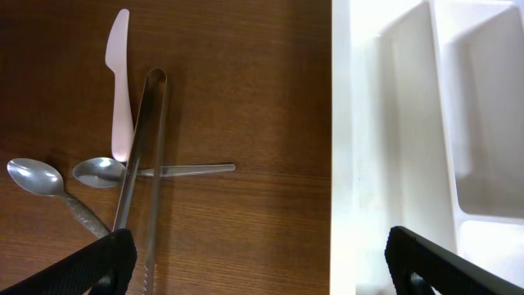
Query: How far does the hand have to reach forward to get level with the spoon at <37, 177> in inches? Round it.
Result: 5 inches.
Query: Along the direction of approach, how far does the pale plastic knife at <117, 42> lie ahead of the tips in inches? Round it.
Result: 9 inches.
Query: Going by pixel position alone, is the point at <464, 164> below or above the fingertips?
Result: Above.
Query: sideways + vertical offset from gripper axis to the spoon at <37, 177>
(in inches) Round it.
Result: Left 8 inches, then down 2 inches.
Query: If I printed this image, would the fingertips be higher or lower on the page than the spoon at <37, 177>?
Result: Lower.
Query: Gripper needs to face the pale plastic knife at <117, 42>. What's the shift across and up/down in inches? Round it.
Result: Left 6 inches, then up 2 inches.
